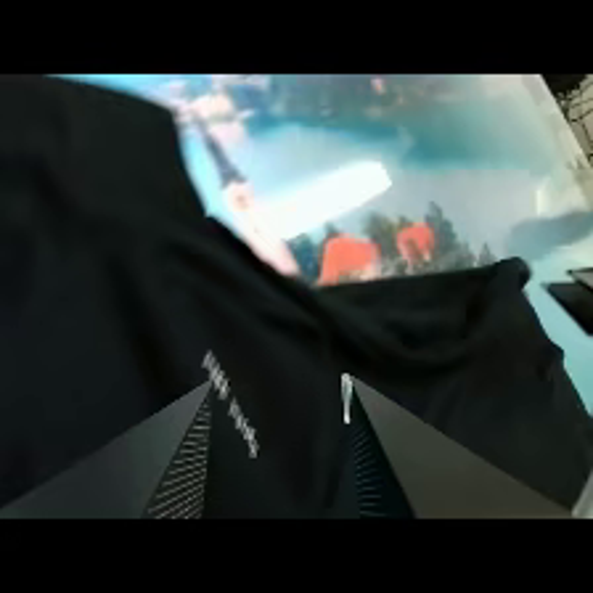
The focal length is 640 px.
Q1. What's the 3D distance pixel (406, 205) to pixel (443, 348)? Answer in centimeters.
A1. Approximately 16.3 cm.

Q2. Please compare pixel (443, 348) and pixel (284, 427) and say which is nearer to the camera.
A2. Pixel (284, 427).

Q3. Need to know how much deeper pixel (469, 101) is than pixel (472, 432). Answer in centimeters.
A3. Approximately 22.5 cm.

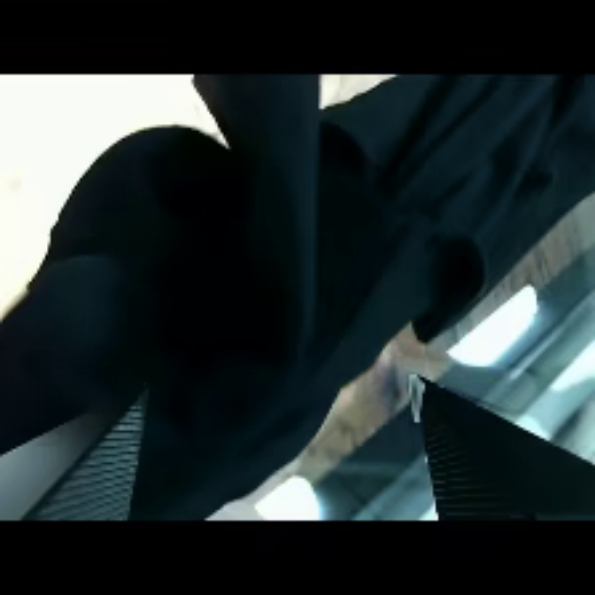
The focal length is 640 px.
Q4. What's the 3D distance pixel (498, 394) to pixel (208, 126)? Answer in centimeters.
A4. Approximately 32.8 cm.

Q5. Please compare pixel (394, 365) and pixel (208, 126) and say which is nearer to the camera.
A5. Pixel (208, 126).

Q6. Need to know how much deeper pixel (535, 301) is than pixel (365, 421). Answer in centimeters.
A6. Approximately 12.1 cm.

